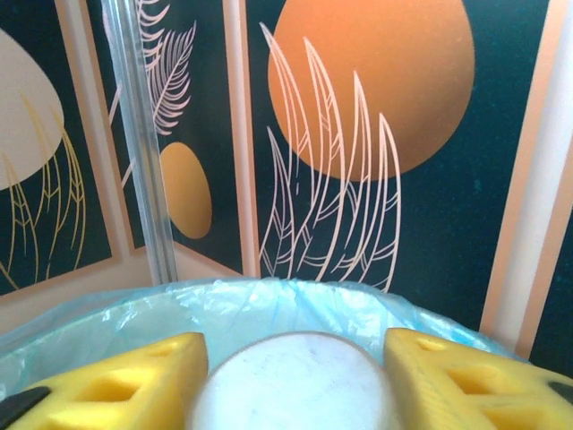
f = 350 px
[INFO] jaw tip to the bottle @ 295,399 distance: 0.028 m.
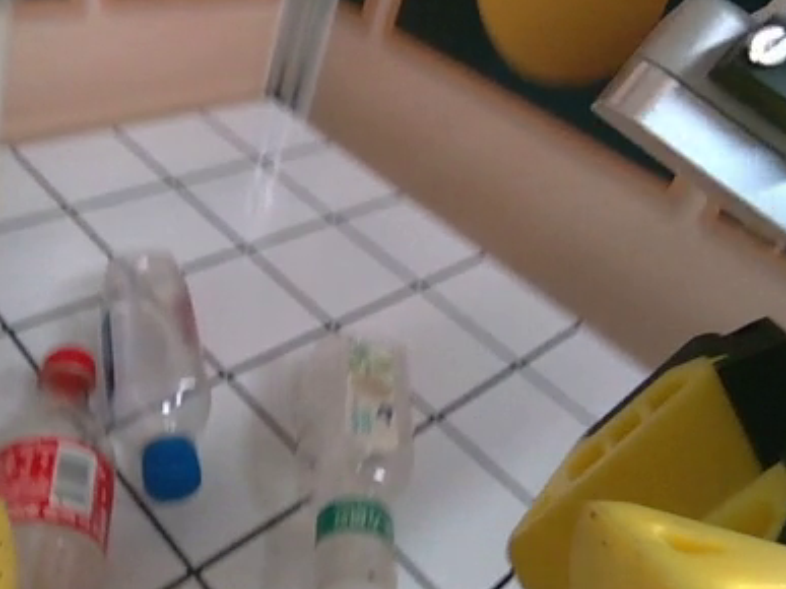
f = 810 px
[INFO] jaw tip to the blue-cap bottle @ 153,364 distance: 0.359 m.
